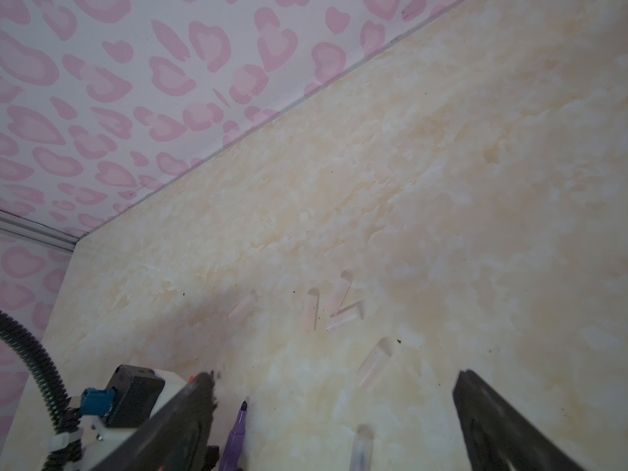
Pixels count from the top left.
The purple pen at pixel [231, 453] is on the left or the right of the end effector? left
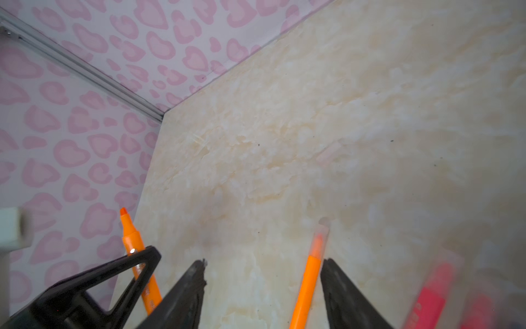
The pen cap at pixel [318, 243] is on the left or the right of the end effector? right
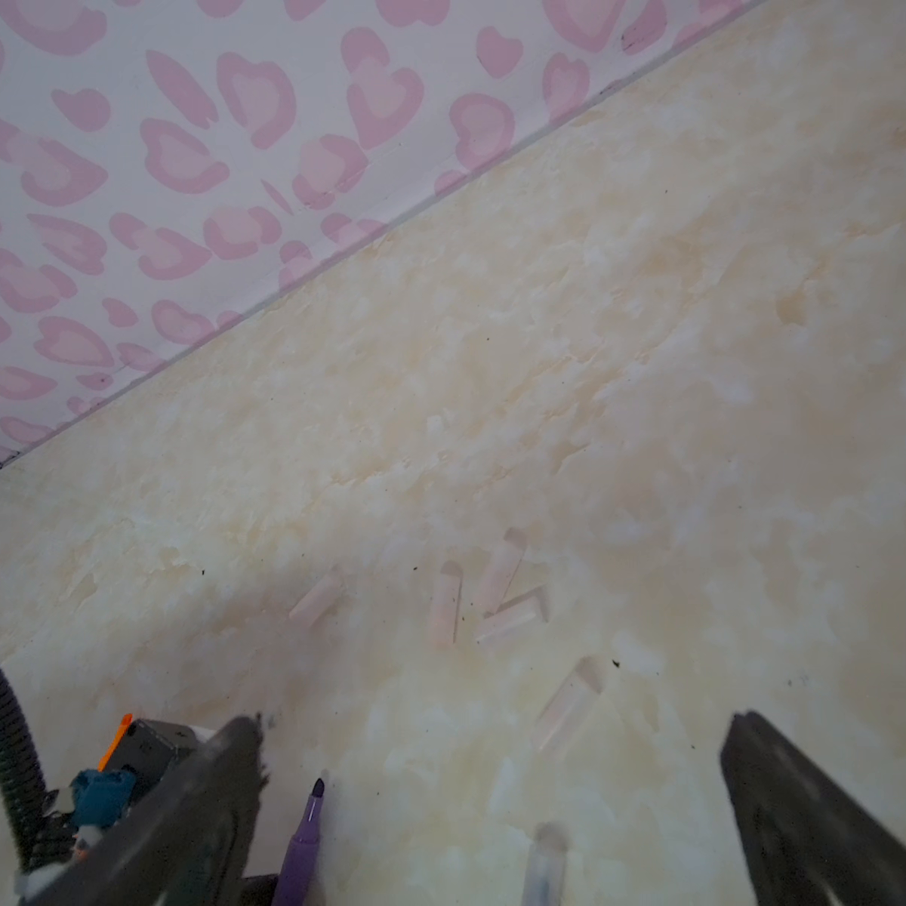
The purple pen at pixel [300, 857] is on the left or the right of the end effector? left
